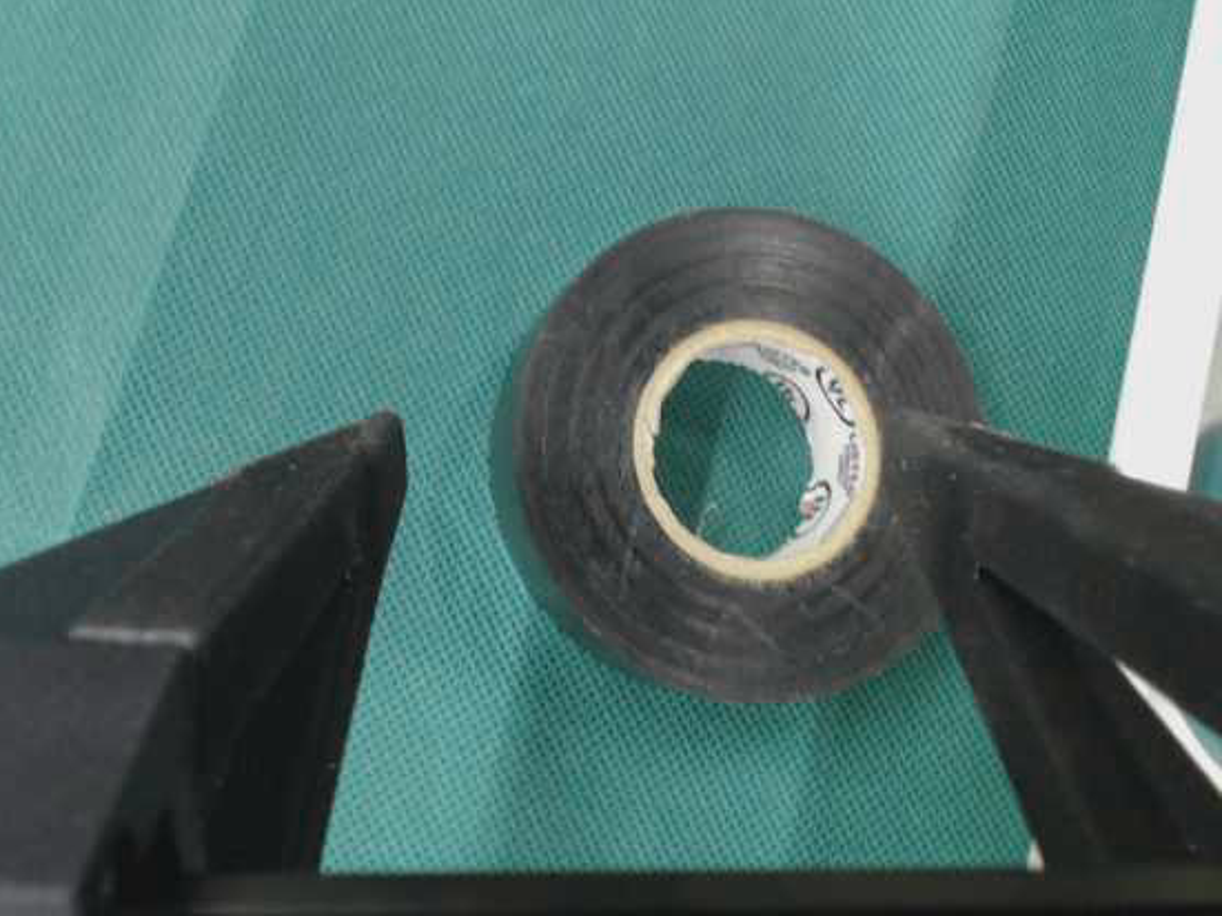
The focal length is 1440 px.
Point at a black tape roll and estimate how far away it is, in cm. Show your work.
Pixel: (770, 293)
Edge pixels: (682, 685), (779, 213)
Apparent size = sqrt((779 - 682)**2 + (685 - 213)**2) = 482 px
True size ~ 6.9 cm
Depth = focal length * true size / apparent size = 1440 * 6.9 / 482 = 20.6 cm
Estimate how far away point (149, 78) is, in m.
0.21
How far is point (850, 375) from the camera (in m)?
0.21
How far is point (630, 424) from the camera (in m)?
0.20
